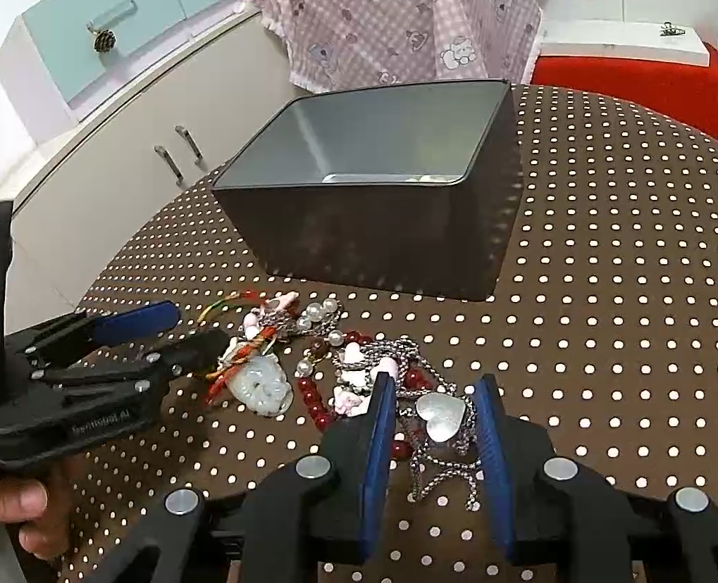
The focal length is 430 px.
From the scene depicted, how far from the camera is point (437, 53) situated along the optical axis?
826 millimetres

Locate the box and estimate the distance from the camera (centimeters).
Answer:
(378, 193), 17.0 centimeters

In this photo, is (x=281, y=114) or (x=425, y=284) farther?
(x=281, y=114)

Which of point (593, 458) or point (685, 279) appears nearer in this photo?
point (593, 458)

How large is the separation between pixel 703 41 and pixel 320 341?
5.553ft

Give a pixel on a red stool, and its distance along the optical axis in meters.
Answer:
(639, 81), 0.987 meters

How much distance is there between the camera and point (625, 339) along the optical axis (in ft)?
0.515

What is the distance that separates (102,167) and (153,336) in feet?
2.062

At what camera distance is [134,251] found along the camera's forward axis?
35.7 centimetres

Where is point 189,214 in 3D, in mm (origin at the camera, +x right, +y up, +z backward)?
(-150, 65, -357)

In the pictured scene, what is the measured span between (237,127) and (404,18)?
1.521 ft

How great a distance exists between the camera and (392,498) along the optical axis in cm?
15.3

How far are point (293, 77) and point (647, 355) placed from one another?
113.0 cm

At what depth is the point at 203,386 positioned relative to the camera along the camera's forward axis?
224 millimetres

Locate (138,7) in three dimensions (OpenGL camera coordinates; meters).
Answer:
(-0.531, 0.620, -0.736)

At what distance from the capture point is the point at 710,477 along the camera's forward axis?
0.353ft

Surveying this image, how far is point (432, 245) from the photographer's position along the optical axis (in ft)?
0.592

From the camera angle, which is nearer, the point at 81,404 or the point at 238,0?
the point at 81,404

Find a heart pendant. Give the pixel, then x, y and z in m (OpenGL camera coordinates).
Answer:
(442, 415), at (0.024, -0.037, -0.125)

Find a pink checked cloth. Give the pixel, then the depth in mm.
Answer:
(406, 10), 826 mm

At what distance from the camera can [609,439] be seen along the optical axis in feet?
0.443
